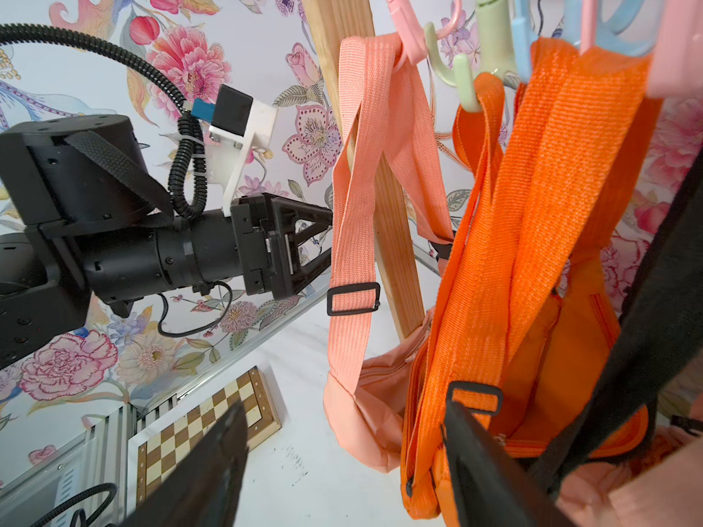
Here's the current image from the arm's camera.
How far off is the dark orange bag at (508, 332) from whoever took this picture?
=> 17.1 cm
depth of the black strap at (89, 143)
=> 15.8 cm
Lateral offset direction of the black strap at (89, 143) relative to the TCP: left or right?
=> left
Which way is the dark orange bag from the gripper, left or right?
=> right
